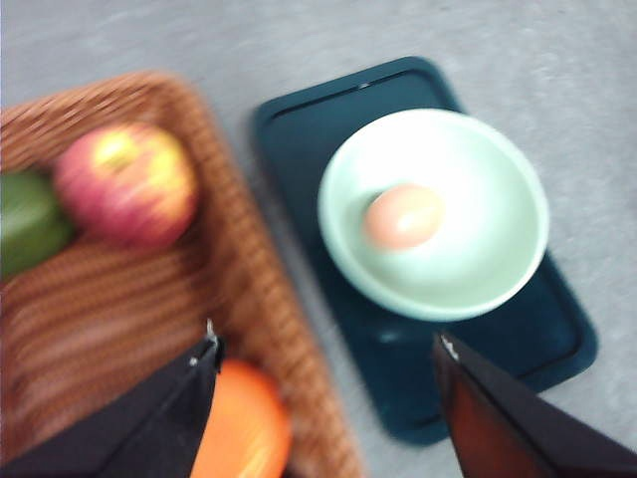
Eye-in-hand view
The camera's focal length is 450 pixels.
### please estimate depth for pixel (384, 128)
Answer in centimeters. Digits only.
30.1

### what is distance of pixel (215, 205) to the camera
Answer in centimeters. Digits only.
27.9

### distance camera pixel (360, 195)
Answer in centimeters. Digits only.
31.6

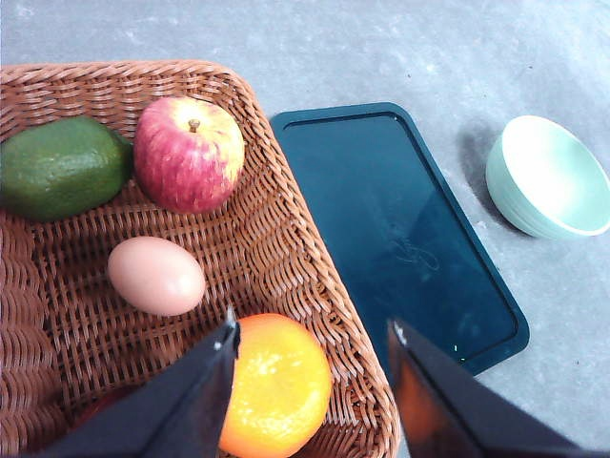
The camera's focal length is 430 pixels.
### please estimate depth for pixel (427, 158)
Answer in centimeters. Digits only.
44.5

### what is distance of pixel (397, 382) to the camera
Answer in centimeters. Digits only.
11.4

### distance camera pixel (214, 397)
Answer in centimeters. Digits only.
10.3

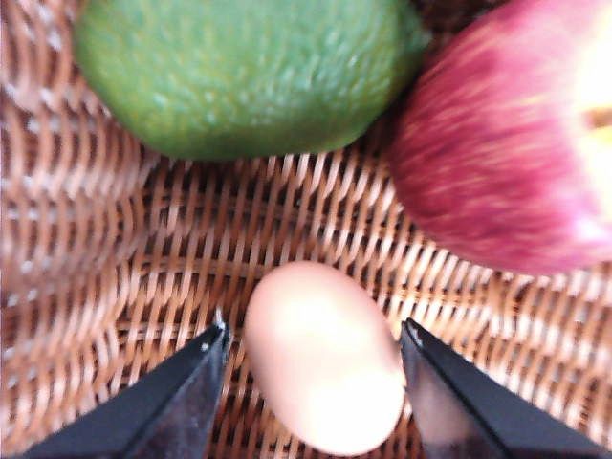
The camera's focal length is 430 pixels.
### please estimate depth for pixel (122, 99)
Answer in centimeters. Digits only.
9.2

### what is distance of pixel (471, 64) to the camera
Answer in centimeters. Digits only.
9.1

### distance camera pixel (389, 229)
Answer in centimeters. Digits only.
15.5

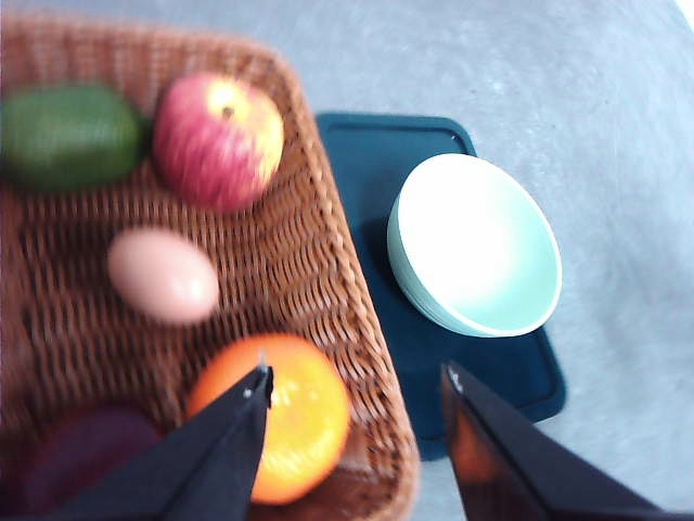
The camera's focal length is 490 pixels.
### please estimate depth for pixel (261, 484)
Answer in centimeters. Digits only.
22.1

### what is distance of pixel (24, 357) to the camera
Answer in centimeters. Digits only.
23.6

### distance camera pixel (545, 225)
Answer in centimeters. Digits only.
38.4

